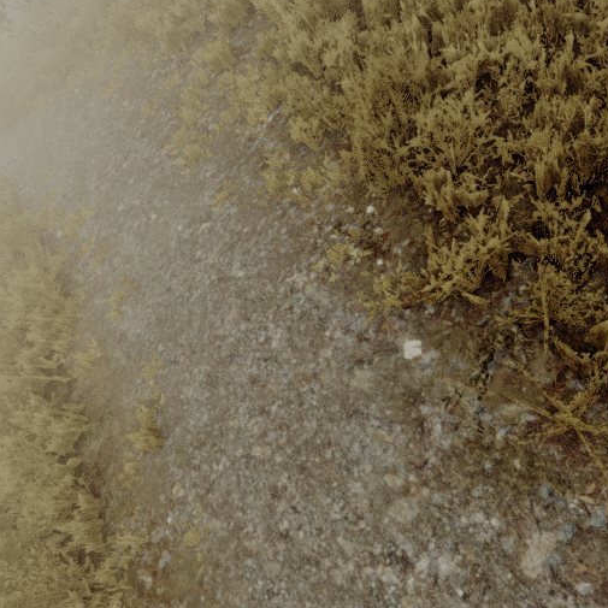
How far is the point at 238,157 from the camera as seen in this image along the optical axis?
16.8 ft

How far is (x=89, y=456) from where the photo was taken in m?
4.40

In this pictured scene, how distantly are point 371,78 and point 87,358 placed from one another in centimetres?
459

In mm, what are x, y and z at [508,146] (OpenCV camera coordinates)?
(1592, -1211, 2986)

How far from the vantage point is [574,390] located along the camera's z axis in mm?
2182

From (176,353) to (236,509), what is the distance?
1850 mm

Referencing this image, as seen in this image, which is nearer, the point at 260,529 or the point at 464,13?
the point at 260,529

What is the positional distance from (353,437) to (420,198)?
2078 mm

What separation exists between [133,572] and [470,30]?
5.68 m

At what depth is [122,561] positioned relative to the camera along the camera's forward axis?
3.48 meters

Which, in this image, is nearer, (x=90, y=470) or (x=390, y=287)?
(x=390, y=287)

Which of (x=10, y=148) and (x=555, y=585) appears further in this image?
(x=10, y=148)

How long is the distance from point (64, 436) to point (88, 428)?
256 millimetres

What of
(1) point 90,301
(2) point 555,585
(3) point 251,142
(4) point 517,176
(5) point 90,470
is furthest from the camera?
(1) point 90,301

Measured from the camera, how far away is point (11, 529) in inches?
183

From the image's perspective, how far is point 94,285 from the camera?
588 cm

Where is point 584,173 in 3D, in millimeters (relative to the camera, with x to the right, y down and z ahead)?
(1908, -875, 2574)

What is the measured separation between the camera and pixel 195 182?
547 cm

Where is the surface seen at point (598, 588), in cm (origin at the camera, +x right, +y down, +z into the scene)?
(151, 145, 179)

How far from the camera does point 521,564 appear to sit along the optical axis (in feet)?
6.52

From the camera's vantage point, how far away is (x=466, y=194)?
114 inches

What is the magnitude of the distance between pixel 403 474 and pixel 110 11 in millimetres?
10114

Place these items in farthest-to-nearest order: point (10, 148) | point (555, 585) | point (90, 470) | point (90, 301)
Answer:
point (10, 148) > point (90, 301) > point (90, 470) > point (555, 585)
